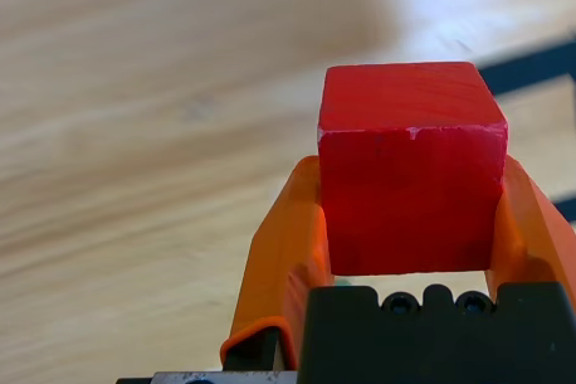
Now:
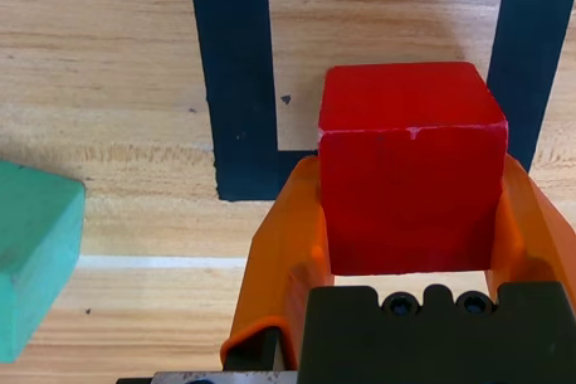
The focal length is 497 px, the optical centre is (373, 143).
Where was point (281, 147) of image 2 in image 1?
hidden
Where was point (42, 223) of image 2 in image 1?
hidden
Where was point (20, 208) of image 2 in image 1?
hidden
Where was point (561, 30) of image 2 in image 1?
out of view
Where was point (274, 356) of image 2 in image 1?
on the gripper
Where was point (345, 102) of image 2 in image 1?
on the gripper
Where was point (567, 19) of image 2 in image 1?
out of view
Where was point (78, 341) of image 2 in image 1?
out of view
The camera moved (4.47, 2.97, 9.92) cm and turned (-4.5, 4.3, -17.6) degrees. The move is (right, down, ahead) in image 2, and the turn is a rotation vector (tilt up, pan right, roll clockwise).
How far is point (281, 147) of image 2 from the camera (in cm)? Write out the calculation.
Match in image 1: hidden, so can't triangulate
Depth ≈ 15.5 cm
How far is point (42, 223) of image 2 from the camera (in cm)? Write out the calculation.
Match in image 1: hidden, so can't triangulate
Depth ≈ 14.2 cm
